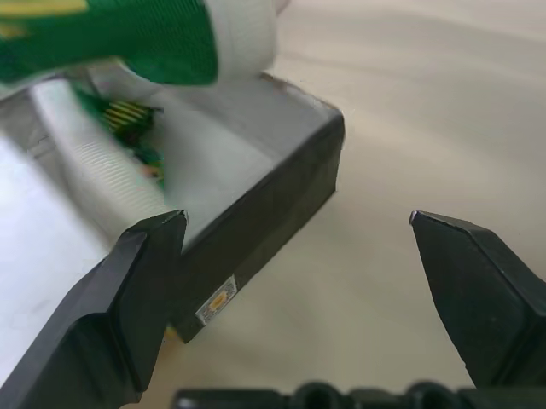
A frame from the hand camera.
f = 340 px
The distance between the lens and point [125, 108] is 0.190m.
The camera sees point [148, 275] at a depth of 0.074m.
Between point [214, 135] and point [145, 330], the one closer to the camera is point [145, 330].
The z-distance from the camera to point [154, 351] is 0.079m.
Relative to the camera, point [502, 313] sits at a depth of 0.066m.
